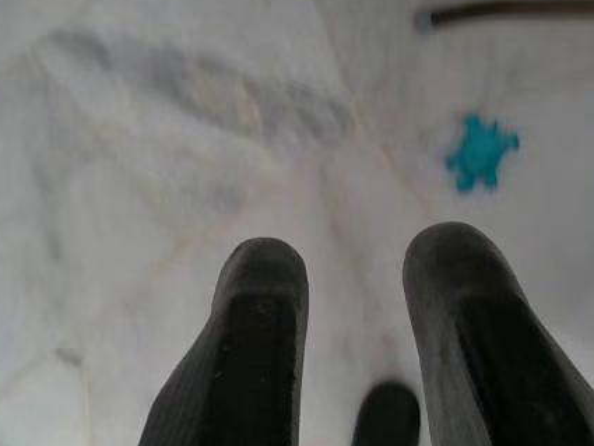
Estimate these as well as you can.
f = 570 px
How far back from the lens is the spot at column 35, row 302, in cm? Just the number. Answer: 66.4
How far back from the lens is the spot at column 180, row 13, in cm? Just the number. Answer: 70.7
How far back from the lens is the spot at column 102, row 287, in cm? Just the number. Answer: 66.1
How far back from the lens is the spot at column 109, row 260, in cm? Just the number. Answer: 66.5
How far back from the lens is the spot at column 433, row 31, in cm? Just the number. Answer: 68.8
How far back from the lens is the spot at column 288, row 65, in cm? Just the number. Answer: 68.8
